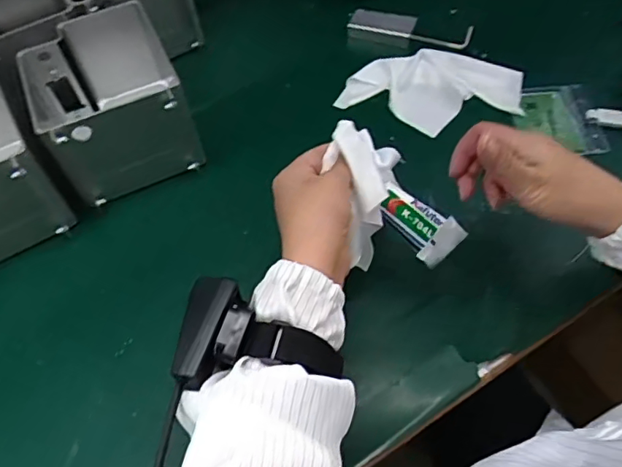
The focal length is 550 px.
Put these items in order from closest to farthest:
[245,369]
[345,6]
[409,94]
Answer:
[245,369]
[409,94]
[345,6]

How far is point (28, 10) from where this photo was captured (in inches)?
25.70

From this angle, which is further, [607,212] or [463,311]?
[463,311]

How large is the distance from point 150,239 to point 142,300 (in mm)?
56

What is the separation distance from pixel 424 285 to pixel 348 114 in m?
0.229

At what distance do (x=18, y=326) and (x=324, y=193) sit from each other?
300 millimetres

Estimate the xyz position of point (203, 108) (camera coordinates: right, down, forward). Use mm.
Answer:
(-131, -152, 667)

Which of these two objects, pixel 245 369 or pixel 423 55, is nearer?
pixel 245 369

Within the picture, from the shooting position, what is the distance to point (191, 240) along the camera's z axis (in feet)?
1.637

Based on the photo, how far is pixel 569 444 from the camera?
0.979 ft

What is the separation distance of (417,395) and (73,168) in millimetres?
360

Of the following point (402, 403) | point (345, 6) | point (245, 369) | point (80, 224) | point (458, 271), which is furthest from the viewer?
point (345, 6)

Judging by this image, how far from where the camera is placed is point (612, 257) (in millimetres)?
390

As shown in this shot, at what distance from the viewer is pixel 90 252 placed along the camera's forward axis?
1.639 ft

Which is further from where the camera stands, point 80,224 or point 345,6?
point 345,6

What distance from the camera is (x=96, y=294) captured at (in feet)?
1.578

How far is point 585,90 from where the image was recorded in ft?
1.898

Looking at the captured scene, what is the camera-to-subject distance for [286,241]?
386 mm

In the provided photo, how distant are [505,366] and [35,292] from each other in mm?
407

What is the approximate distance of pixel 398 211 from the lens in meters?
0.423

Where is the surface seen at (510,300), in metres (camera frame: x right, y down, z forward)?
(0.168, 0.057, 0.460)

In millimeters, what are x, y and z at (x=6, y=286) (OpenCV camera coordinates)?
(-276, 48, 498)

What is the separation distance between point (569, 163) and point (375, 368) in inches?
8.20
